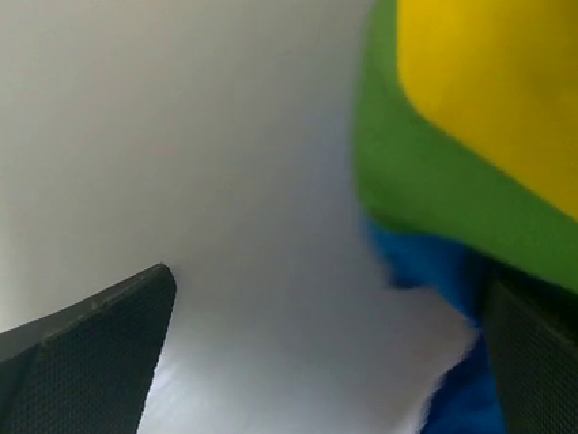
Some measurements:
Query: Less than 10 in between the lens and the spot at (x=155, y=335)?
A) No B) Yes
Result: B
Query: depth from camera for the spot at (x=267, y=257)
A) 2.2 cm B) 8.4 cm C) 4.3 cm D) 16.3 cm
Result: D
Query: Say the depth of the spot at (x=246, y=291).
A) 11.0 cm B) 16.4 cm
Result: B
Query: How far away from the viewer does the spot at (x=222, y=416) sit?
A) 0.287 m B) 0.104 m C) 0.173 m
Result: C
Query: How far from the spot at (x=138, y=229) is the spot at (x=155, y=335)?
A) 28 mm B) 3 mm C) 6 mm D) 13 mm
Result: A
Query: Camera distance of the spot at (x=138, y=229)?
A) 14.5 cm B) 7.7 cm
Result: A
